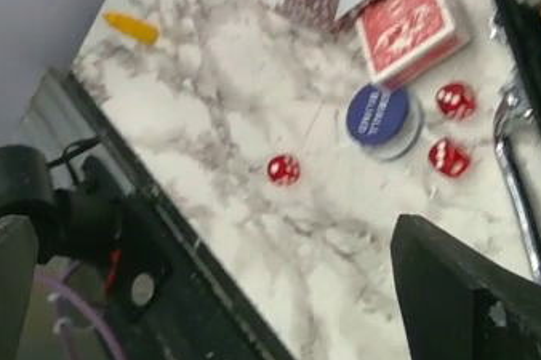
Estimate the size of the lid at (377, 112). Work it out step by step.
Real size ≈ 4.0 cm
Endpoints: (369, 146), (383, 89)
Apparent size = sqrt((383 - 369)^2 + (146 - 89)^2) = 59 px
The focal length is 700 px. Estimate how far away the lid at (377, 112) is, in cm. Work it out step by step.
Distance = focal length * real size / apparent size = 700 * 4.0 / 59 = 47.5 cm
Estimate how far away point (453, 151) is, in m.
0.407
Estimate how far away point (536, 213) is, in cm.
37.7
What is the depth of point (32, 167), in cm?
59.1
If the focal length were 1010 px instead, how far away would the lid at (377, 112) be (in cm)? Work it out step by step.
Distance = focal length * real size / apparent size = 1010 * 4.0 / 59 = 68.5 cm
